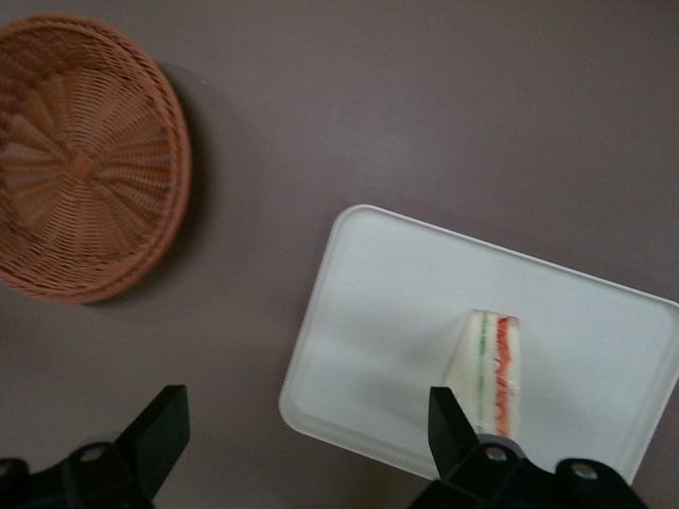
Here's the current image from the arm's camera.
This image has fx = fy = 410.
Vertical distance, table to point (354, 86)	0 mm.
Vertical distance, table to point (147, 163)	15 mm.
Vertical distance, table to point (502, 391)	38 mm.
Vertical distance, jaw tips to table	288 mm.
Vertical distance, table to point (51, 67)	20 mm.
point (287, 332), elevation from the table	0 mm.
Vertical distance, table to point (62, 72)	15 mm.
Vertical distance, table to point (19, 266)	36 mm.
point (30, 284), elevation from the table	47 mm.
